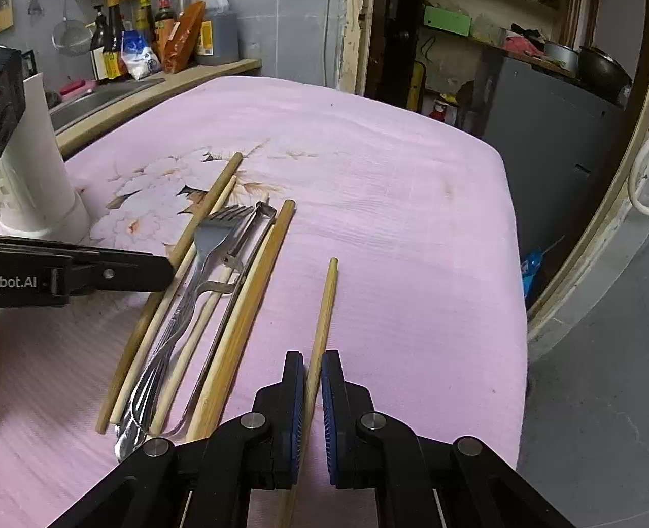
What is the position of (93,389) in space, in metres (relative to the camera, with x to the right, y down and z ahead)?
(-0.111, 0.059, 0.111)

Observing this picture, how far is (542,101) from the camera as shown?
2.269 feet

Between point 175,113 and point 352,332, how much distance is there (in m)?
0.372

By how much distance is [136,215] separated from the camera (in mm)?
195

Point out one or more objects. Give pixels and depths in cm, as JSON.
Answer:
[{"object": "single chopstick", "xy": [322, 311], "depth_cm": 14.6}, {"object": "fork", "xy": [204, 255], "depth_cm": 16.8}]

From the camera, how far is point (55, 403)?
0.100 metres

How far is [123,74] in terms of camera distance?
22.82 inches

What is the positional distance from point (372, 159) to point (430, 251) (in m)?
0.124

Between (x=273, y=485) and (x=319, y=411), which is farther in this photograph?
(x=319, y=411)

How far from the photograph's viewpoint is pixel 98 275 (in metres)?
0.108

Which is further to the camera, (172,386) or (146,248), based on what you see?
(146,248)

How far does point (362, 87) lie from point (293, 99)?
1.274 feet

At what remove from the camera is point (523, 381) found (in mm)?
126

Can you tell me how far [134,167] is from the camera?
251 millimetres

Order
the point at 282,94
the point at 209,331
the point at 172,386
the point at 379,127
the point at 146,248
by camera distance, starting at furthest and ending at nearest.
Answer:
the point at 282,94 → the point at 379,127 → the point at 146,248 → the point at 209,331 → the point at 172,386

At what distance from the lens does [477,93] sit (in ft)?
3.391

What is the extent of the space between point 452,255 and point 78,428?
8.84 inches

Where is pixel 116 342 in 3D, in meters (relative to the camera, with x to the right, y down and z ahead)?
(-0.106, 0.040, 0.131)
